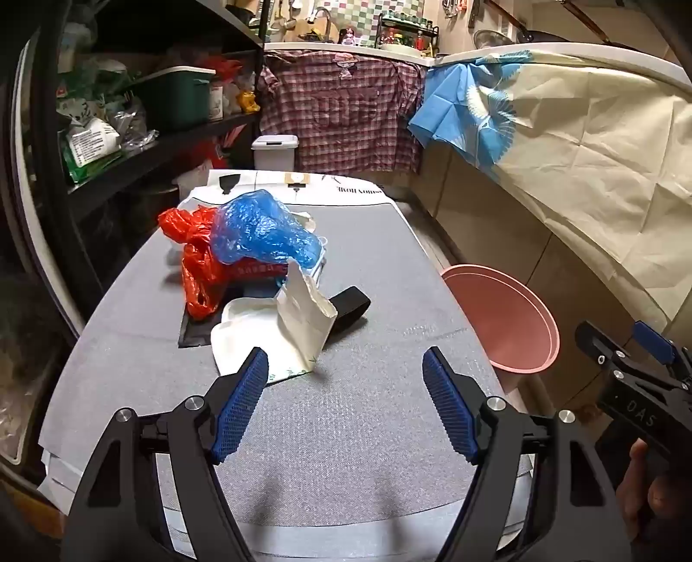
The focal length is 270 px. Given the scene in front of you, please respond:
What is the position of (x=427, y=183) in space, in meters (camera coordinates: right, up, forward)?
(0.375, 0.458, 1.137)

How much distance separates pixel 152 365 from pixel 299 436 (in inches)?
6.20

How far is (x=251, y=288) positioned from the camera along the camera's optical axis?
0.305 metres

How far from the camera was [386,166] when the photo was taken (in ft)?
4.084

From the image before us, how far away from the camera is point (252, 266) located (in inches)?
10.72

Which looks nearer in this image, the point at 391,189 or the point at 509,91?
the point at 509,91

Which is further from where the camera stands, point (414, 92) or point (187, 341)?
point (414, 92)

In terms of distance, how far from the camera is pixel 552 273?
45.6 centimetres

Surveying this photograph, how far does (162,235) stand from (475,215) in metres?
0.844

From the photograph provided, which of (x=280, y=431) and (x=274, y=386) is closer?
(x=280, y=431)

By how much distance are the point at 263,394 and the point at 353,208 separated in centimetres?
40.3

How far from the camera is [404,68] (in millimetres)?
939

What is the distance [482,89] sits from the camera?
0.581m

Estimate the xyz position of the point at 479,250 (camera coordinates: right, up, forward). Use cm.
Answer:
(42.0, 9.7, 76.2)

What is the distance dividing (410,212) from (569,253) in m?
0.984

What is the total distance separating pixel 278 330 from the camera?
24.7 cm

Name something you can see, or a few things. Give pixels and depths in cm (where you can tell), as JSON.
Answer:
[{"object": "grey-covered table", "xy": [346, 432], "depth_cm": 18.7}, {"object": "black band", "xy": [350, 307]}, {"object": "blue plastic bag", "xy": [264, 234], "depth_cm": 23.7}, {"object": "red plastic bag", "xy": [194, 268], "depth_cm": 24.6}, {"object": "torn white paper bag", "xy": [280, 333], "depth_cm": 24.5}]

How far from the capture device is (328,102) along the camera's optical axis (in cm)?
103.8
